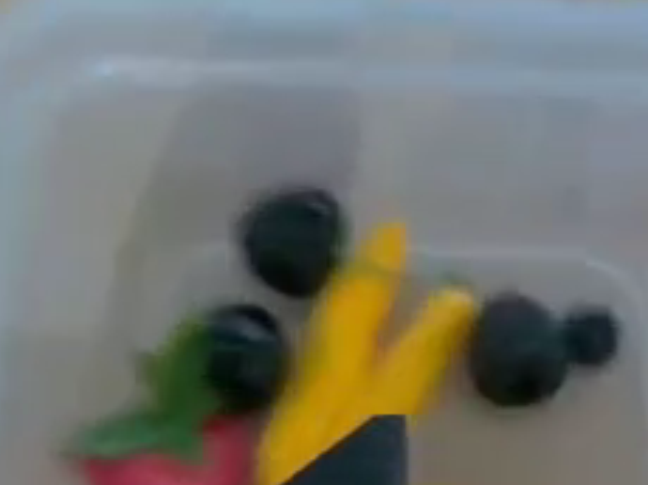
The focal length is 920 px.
Query: How far should the jaws open to grab the dark round berry at (291, 229)? Roughly is fine. Reply in plain English.
Result: About 2 cm.
Query: camera to the dark round berry at (291, 229) distance pls
Roughly is fine. Reply in plain English.
Result: It's about 19 cm away.
